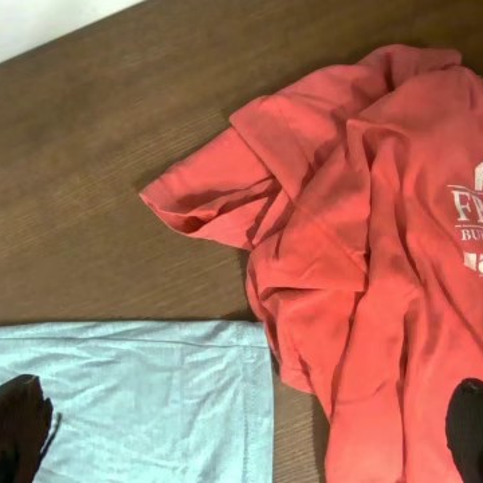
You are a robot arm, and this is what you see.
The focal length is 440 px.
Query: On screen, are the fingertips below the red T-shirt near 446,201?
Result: yes
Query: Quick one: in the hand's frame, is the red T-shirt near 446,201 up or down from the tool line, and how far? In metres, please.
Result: 0.031 metres down
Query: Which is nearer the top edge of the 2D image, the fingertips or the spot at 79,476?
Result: the fingertips
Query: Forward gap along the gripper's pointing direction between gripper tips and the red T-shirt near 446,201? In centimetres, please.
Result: 21.8 centimetres
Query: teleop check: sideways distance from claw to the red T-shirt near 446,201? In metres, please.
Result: 0.139 metres right
